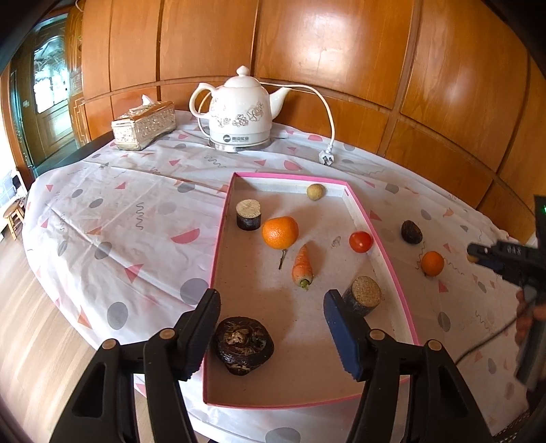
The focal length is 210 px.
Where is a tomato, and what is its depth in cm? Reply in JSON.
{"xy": [360, 241], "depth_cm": 24.1}
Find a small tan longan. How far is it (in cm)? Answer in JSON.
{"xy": [315, 192], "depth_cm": 31.1}
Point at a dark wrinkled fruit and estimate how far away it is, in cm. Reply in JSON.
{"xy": [243, 345], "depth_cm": 14.2}
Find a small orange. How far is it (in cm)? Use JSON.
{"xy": [432, 263], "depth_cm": 23.5}
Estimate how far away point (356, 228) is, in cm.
28.6
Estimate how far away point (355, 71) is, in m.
0.350
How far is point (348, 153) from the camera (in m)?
0.475
